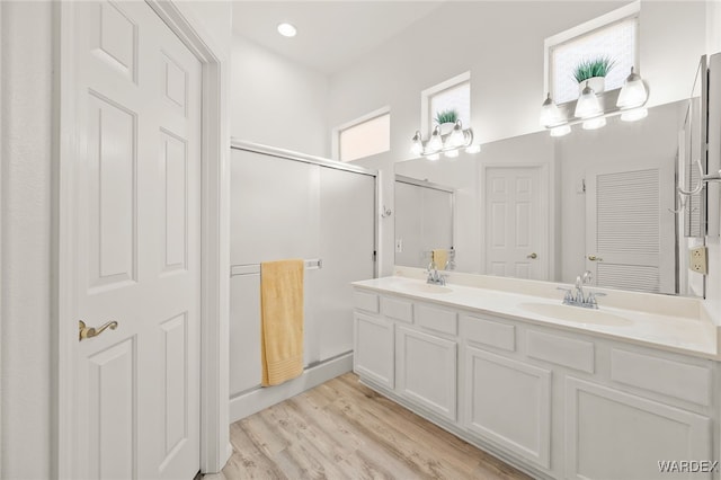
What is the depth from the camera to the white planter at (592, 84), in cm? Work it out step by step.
Edges: (578, 83), (605, 85)
True size parallel to the image plane ≈ 15.5 cm
Size in pixels = sqrt((605 - 578)^2 + (85 - 83)^2) = 27 px
Focal length ≈ 300 px
Depth = focal length * true size / size in pixels = 300 * 15.5 / 27 = 172.2 cm
